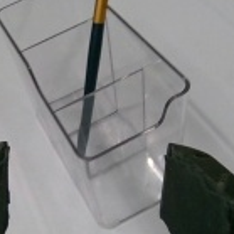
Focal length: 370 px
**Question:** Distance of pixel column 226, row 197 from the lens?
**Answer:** About 0.076 metres

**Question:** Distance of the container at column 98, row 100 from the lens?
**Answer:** About 0.214 metres

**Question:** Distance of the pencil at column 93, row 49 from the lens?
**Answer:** About 0.230 metres

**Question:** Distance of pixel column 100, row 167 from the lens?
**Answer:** About 0.183 metres

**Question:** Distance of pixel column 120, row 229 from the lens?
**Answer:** About 0.244 metres

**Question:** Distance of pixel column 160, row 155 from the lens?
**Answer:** About 0.206 metres

